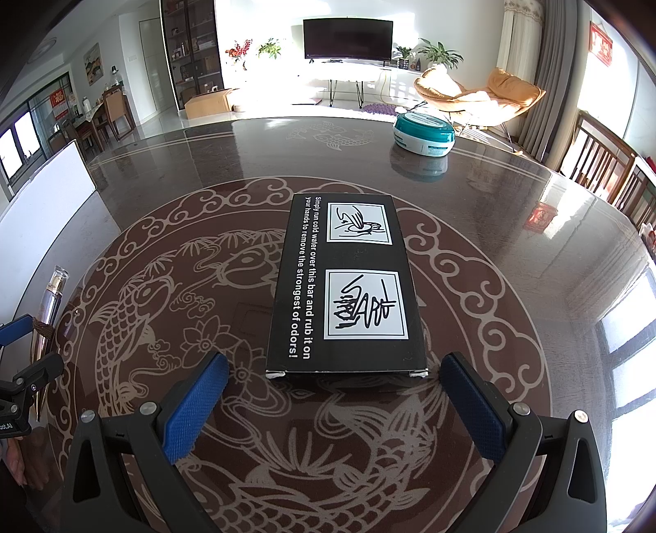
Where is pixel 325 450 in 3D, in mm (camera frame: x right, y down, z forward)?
(-3, 74, 93)

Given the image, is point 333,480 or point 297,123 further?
point 297,123

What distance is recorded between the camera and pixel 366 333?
8.8 cm

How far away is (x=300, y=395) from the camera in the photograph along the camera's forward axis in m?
0.108

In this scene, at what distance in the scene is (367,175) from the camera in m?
0.214

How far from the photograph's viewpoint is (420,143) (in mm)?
230

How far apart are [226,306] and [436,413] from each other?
0.125 m

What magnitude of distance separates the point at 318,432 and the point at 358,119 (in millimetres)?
382

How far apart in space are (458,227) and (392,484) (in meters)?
0.175

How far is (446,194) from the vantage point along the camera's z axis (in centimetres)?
20.1

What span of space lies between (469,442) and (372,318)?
8.1cm

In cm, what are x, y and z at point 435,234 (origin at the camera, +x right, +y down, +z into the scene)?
(7.4, -3.3, 16.9)

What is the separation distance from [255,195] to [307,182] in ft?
0.151

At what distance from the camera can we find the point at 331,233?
118 millimetres

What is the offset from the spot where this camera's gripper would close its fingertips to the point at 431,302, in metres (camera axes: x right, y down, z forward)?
(0.055, -0.024, 0.008)

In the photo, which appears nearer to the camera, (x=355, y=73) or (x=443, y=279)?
(x=443, y=279)

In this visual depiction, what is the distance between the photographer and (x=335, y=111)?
6.000 ft

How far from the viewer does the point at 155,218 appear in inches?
7.41

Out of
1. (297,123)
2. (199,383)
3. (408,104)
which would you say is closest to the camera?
(199,383)

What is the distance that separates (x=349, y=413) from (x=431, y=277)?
0.304 feet

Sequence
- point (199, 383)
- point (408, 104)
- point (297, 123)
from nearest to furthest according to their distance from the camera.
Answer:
point (199, 383) → point (297, 123) → point (408, 104)

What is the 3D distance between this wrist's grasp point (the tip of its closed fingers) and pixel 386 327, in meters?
0.048

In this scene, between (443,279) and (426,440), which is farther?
(443,279)

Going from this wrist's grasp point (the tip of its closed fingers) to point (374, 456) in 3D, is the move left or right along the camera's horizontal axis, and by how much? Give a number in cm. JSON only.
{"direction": "right", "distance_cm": 1.7}

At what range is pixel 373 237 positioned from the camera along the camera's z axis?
0.385ft

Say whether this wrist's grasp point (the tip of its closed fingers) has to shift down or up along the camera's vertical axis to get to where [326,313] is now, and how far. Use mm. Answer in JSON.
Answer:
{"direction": "up", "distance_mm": 25}

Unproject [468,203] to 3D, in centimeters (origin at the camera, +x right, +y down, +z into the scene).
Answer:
(12.1, -6.9, 19.5)
